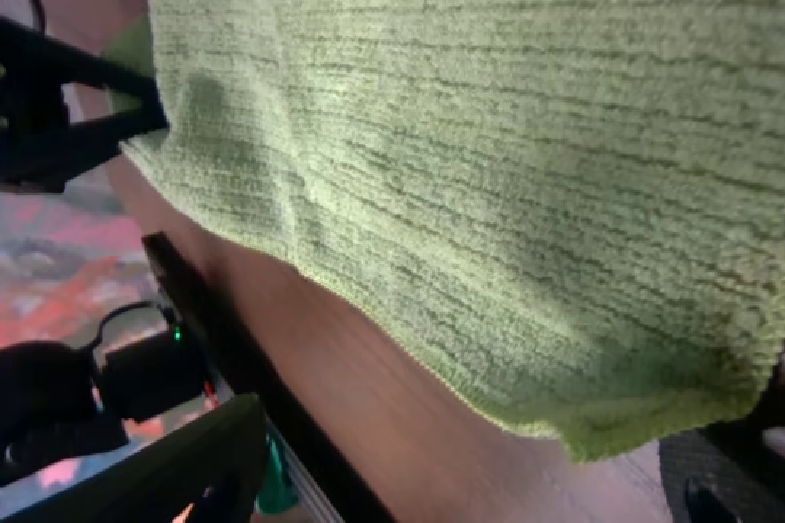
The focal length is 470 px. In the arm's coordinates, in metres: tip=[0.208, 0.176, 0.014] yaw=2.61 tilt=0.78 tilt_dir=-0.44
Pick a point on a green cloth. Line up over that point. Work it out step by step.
Green cloth: pixel (554, 173)
Where the gripper would land: (539, 369)
Error right in the image ~ -0.002 m
Error up in the image ~ 0.047 m
Image right, in the arm's axes = (cos(yaw), sin(yaw)) = (cos(2.61), sin(2.61)) = (-0.862, 0.507)
Image up, in the arm's axes = (-sin(yaw), cos(yaw)) = (-0.507, -0.862)
Move = error right * image right + error up * image up = -0.002 * (-0.862, 0.507) + 0.047 * (-0.507, -0.862) = (-0.022, -0.042) m
Goal = tip + move = (0.208, 0.176) + (-0.022, -0.042) = (0.186, 0.134) m
Distance to move = sqrt((-0.022)**2 + (-0.042)**2) = 0.047 m
Lined up to begin with (within 0.02 m)? 0.047 >= 0.02, so no
